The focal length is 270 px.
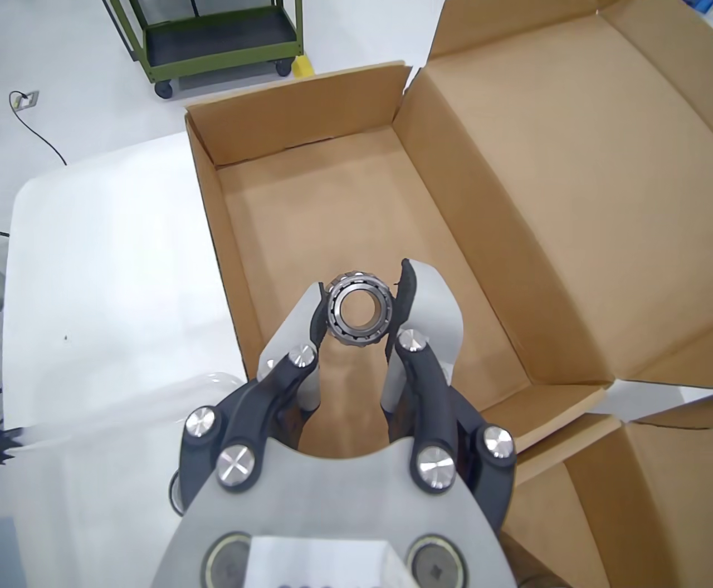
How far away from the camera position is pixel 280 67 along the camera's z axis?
3.578 feet

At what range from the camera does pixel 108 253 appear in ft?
0.795

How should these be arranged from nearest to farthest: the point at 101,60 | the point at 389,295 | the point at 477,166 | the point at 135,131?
the point at 389,295 → the point at 477,166 → the point at 135,131 → the point at 101,60

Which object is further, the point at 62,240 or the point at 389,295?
the point at 62,240

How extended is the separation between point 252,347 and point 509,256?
0.202 metres

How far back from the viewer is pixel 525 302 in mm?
195

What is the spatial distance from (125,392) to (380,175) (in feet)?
0.975

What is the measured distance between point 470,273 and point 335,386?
154 mm

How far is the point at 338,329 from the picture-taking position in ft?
0.399

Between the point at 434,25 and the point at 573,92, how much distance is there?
1.588 metres

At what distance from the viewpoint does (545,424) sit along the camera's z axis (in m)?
0.147

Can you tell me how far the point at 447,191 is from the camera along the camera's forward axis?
243mm

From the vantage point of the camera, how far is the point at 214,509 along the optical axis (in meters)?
0.050

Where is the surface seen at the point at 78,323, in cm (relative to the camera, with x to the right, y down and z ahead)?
(-23.7, 3.8, 22.2)

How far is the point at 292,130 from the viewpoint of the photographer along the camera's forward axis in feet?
0.843

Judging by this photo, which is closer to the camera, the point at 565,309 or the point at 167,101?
the point at 565,309

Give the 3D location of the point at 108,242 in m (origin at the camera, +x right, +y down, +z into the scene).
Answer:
(-0.229, -0.036, 0.245)
